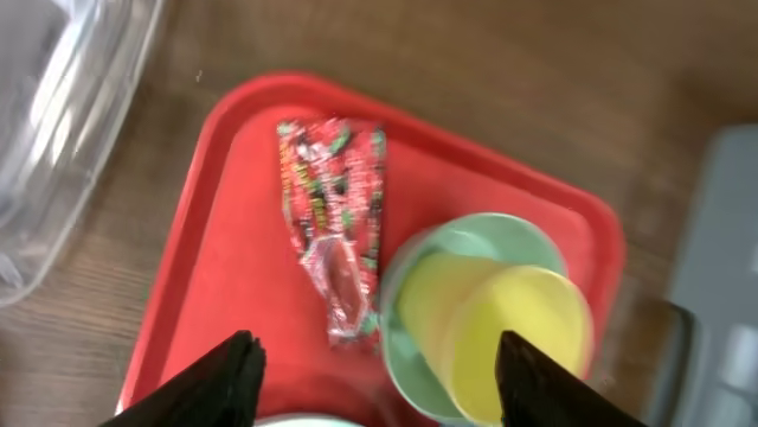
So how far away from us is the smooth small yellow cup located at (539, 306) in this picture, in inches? 7.1
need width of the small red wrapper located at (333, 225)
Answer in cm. 5.1
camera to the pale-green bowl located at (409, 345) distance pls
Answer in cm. 21.3
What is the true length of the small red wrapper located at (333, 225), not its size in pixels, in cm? 13.1
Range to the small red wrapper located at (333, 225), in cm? 21.9
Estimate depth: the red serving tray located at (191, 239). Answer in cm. 19.9
